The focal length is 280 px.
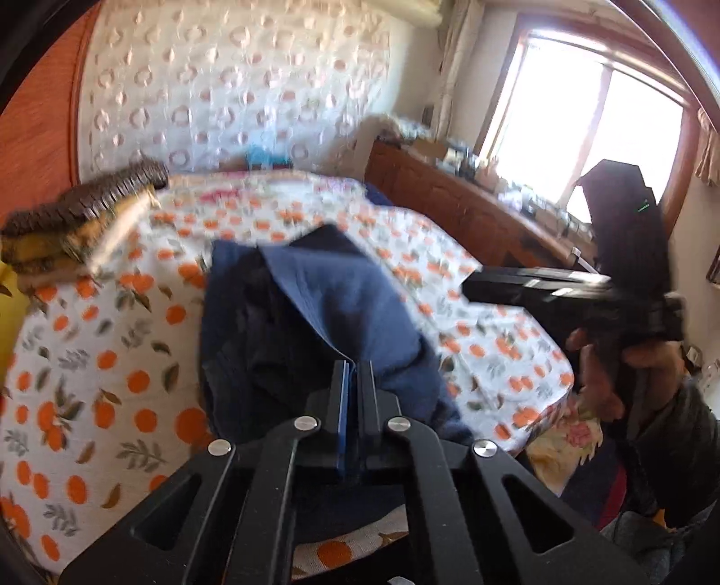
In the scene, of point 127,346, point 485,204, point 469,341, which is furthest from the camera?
point 485,204

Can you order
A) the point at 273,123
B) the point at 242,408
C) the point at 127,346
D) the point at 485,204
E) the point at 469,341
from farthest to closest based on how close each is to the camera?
the point at 273,123, the point at 485,204, the point at 469,341, the point at 127,346, the point at 242,408

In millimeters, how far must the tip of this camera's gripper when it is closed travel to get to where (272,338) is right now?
58

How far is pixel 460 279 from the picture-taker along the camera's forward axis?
0.408 meters

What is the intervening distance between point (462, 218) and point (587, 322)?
1.516 metres

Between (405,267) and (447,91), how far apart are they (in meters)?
2.054

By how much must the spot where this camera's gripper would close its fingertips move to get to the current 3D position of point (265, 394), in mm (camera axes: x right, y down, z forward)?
(-49, 16, 14)

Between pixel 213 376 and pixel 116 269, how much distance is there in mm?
206

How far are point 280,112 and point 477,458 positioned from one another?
2.121 metres

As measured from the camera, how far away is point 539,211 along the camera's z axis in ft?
4.371

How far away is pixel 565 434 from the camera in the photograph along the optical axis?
0.496m

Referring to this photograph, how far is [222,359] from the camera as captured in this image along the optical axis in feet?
0.533

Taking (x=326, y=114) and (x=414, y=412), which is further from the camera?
(x=326, y=114)

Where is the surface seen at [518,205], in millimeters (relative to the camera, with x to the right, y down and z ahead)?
(943, -562, 1310)

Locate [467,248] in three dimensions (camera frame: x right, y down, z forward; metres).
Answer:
(0.649, -0.320, 1.465)

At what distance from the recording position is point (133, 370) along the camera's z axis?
0.162 meters

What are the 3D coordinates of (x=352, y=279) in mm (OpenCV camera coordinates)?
(0, -19, 209)

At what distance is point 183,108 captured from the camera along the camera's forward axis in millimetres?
1217

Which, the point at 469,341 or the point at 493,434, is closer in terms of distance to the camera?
the point at 493,434

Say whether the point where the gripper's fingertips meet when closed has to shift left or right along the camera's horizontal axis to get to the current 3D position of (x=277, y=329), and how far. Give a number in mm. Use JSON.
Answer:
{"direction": "left", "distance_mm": 45}

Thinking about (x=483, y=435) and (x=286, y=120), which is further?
(x=286, y=120)

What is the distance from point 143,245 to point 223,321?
199 mm

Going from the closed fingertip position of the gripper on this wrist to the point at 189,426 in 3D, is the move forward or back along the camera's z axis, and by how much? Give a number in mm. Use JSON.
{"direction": "forward", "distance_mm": 21}

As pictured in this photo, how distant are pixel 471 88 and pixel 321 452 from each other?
7.827 feet

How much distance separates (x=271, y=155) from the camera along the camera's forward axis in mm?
1707

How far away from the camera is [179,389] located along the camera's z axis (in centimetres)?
16.8

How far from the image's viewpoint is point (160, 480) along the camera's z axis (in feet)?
0.381
